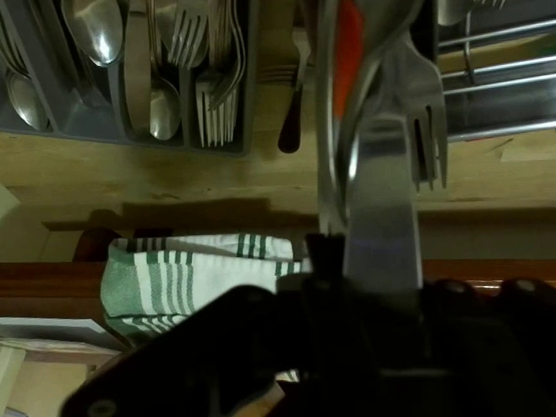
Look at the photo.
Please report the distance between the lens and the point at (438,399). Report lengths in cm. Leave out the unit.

8.8

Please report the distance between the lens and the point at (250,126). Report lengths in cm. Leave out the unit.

43.2

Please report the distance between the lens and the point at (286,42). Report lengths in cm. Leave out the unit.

39.3

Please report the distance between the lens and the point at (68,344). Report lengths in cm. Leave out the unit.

62.1

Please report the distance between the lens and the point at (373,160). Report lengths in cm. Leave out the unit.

14.0

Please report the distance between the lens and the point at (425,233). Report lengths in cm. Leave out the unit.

62.2

